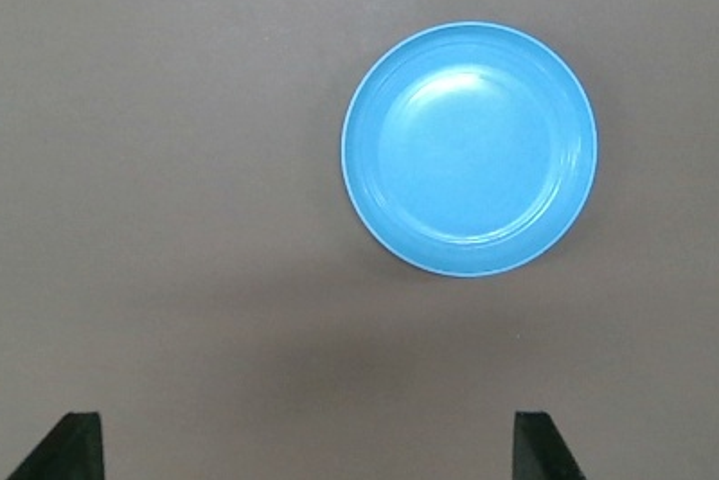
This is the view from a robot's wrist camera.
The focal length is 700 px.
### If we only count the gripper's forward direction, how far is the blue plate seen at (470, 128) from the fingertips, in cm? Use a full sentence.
Along where the gripper points, the separation between its tips and the blue plate seen at (470, 128) is 39.6 centimeters.

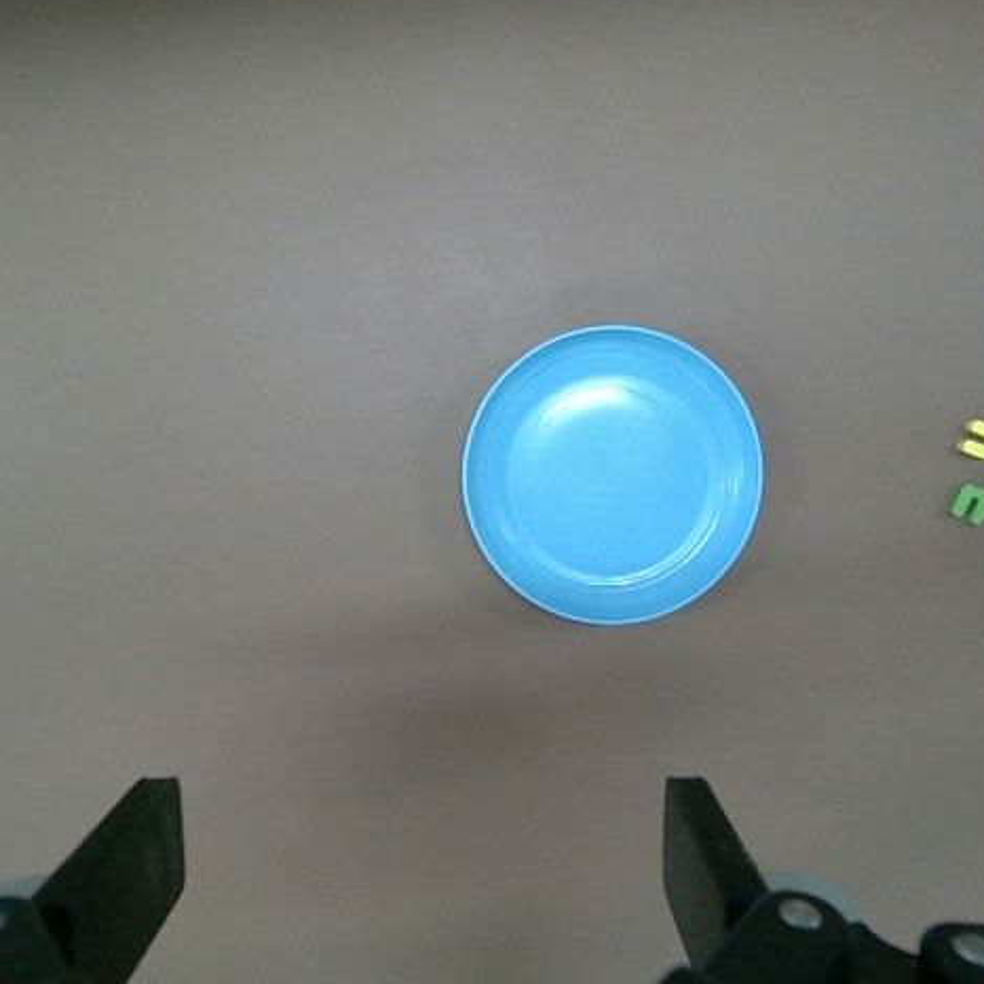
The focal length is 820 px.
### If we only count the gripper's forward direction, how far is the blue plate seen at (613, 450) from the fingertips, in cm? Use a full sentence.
Along where the gripper points, the separation between its tips and the blue plate seen at (613, 450) is 39.6 centimeters.

